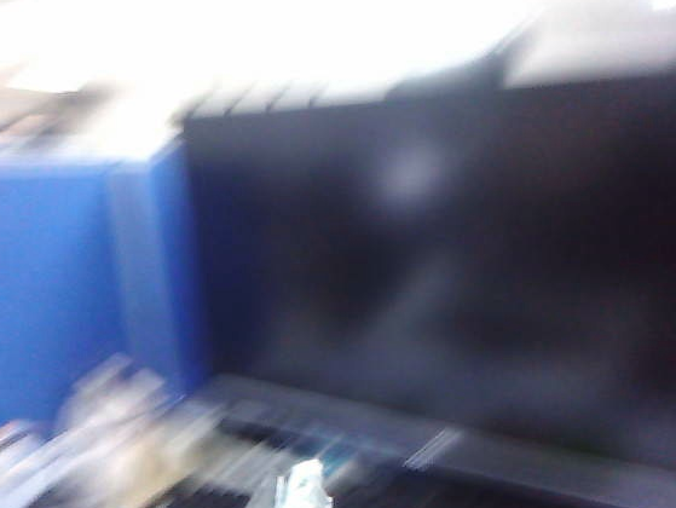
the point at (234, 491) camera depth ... 63 centimetres.
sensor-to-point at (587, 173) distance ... 43 centimetres.
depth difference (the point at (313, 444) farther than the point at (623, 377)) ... 27 centimetres.
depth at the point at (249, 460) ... 69 centimetres.
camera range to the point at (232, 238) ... 63 centimetres.
